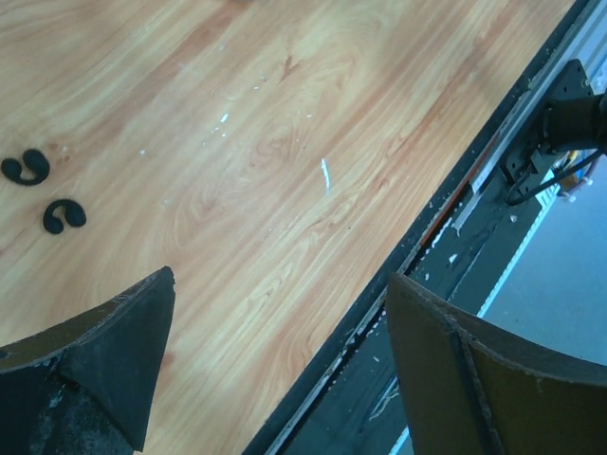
* **distance the black rail seen at (x=462, y=209) to pixel (x=152, y=360) (inches):** 16.7
* **more distant of pixel (x=111, y=309) / the black rail seen at (x=462, y=209):** black rail seen at (x=462, y=209)
* **farther target (pixel (x=451, y=359), pixel (x=315, y=84)):** pixel (x=315, y=84)
* **pixel (x=451, y=359)–pixel (x=574, y=362) distance (inches):** 1.0
* **depth at pixel (x=152, y=360) (inches):** 4.8
* **range to pixel (x=486, y=273) (inches):** 19.7
* **pixel (x=154, y=142) vs pixel (x=574, y=362) nearer camera:** pixel (x=574, y=362)
* **line length pixel (x=111, y=309) to pixel (x=315, y=84) (inches):** 12.2
